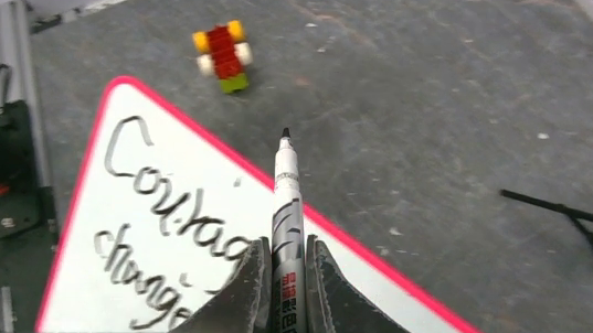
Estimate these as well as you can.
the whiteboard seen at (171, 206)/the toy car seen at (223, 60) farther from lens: the toy car
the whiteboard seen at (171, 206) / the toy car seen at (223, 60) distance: 0.287 meters
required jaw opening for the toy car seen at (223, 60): 0.065 meters
